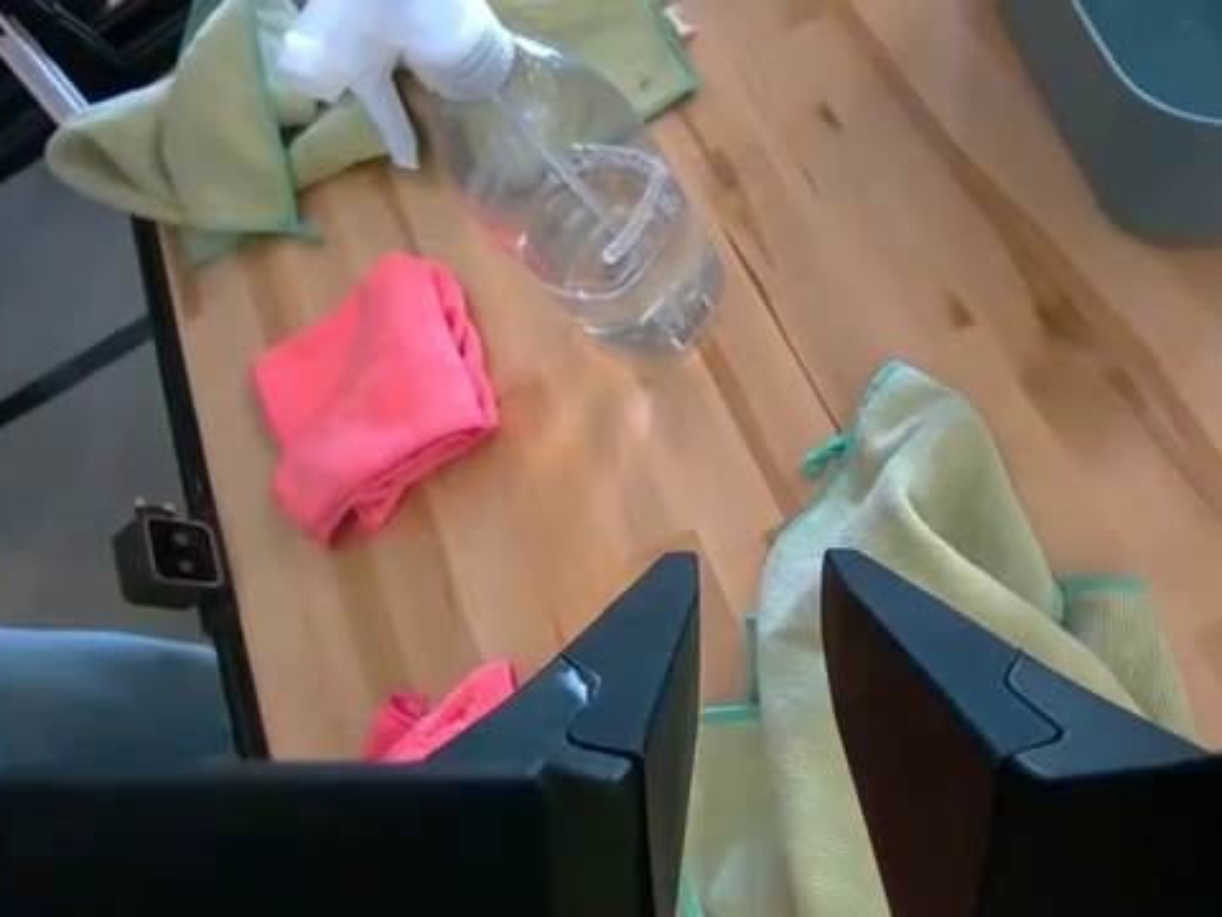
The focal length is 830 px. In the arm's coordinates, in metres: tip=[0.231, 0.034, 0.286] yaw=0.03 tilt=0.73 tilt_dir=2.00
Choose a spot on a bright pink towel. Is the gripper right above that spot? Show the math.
Bright pink towel: pixel (375, 385)
Going straight down, the gripper lands at: (945, 679)
Gap right in the image ≈ -0.296 m
Gap up in the image ≈ 0.163 m
Image right, in the arm's axes = (cos(yaw), sin(yaw)) = (cos(0.03), sin(0.03)) = (1.000, 0.030)
Image up, in the arm's axes = (-sin(yaw), cos(yaw)) = (-0.030, 1.000)
Move = gap right × image right + gap up × image up = -0.296 × (1.000, 0.030) + 0.163 × (-0.030, 1.000) = (-0.301, 0.154) m
New position = tip + move = (0.231, 0.034) + (-0.301, 0.154) = (-0.070, 0.188) m
Distance to move = √((-0.301)² + 0.154²) = 0.338 m
Lined up (within 0.02 m)? 0.338 ≥ 0.02, so no
